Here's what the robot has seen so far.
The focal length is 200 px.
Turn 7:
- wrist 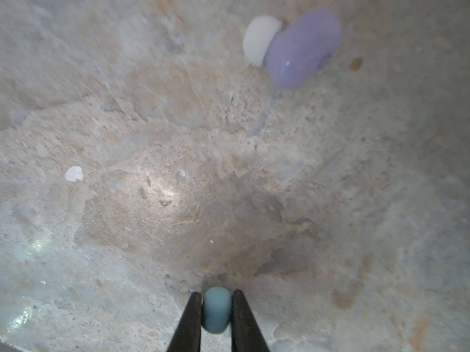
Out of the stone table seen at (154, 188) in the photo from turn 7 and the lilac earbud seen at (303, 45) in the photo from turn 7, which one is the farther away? stone table
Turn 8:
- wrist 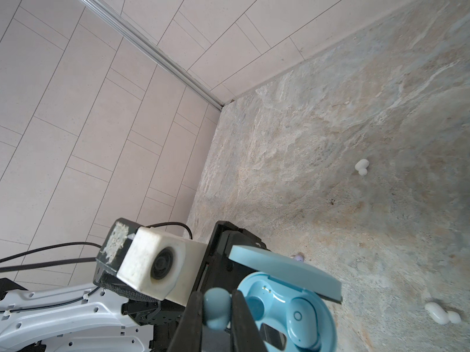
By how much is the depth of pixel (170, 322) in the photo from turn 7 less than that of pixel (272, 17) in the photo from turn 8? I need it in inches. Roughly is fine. 18
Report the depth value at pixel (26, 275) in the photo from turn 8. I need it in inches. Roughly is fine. 19
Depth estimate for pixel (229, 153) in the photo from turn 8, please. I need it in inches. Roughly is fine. 28
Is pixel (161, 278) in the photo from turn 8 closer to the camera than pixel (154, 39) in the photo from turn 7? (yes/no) No.
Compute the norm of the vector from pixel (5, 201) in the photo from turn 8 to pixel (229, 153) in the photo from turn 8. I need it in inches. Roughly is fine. 27
